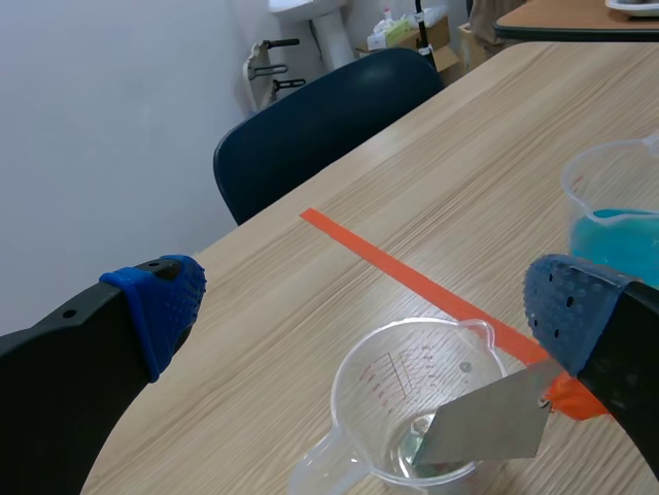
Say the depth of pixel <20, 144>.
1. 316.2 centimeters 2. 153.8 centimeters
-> 2. 153.8 centimeters
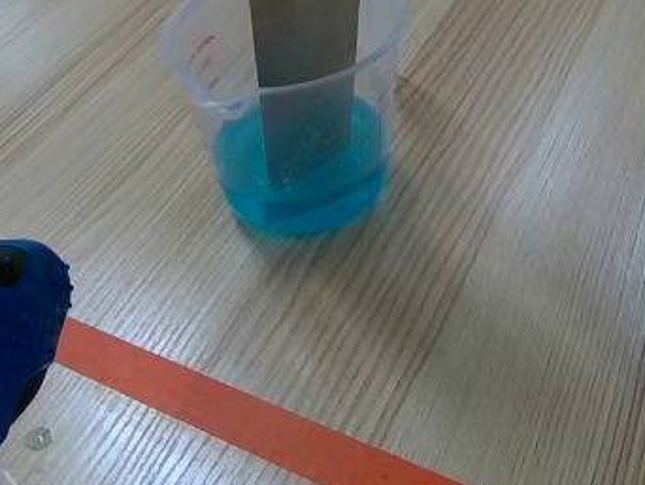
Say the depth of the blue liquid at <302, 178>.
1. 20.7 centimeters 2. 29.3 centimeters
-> 2. 29.3 centimeters
